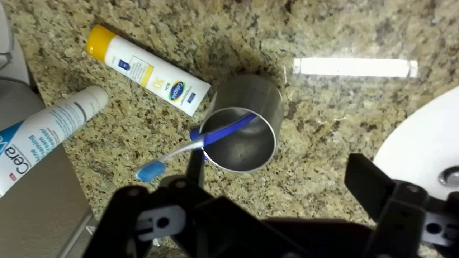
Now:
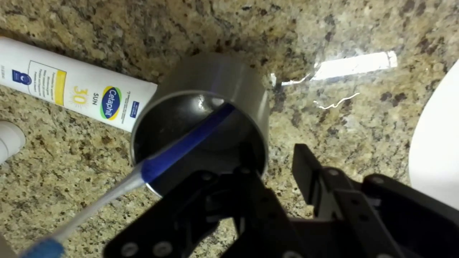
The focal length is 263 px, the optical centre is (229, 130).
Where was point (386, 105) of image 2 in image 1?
[363, 130]
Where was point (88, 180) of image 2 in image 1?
[145, 136]
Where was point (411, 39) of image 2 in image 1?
[387, 92]
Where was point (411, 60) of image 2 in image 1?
[384, 105]
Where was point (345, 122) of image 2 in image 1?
[333, 135]
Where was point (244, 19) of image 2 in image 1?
[279, 57]
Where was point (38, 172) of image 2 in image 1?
[110, 124]
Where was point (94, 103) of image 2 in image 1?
[165, 89]
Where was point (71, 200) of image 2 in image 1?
[128, 148]
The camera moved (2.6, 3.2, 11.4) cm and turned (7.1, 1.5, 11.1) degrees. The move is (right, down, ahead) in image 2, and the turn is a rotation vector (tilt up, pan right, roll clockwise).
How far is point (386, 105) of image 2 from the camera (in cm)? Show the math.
Same point in image 1: (363, 130)
Lens distortion: small
With the camera's turn undone = (363, 130) rotated by (-7.1, -1.5, -11.1) degrees = (355, 137)
Shift in y = 137 − 105 = 32 px
Pixels from centre = 137 − 130 = 7 px
Depth = (focal length × move down − pixels from centre × move ahead) / shift = (263 × 3.2 − 7 × 11.4) / 32 = (841.6 − 79.8) / 32 = 761.8 / 32 = 23.8 cm
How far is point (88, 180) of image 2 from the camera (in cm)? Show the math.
Same point in image 1: (145, 136)
Lens distortion: small
With the camera's turn undone = (145, 136) rotated by (-7.1, -1.5, -11.1) degrees = (142, 186)
Shift in x = 142 − 88 = 54 px
Pixels from centre = 142 − 229 = -87 px
Depth = (focal length × move right − pixels from centre × move ahead) / shift = (263 × 2.6 − (-87) × 11.4) / 54 = (683.8 − (-991.8)) / 54 = 1675.6 / 54 = 31.0 cm
